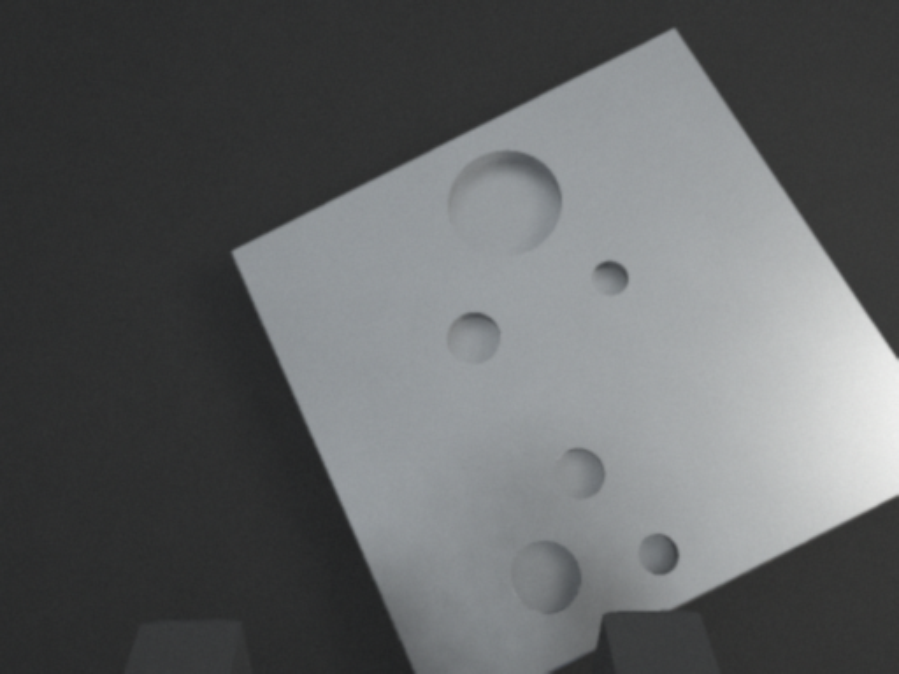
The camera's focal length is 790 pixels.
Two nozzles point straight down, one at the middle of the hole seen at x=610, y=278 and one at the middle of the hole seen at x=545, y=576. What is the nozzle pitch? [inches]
3
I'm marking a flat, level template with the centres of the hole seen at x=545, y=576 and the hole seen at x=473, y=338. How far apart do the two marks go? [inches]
2
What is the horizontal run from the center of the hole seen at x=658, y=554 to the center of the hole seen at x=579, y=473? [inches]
1
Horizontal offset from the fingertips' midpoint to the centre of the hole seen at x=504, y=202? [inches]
4
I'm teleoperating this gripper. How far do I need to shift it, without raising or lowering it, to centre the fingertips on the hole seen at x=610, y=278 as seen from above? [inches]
3
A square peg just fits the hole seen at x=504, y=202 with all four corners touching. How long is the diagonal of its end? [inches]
1
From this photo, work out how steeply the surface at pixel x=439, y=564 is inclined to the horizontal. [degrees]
0
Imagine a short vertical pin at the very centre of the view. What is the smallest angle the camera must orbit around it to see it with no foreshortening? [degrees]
75
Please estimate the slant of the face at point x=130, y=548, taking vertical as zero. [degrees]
90
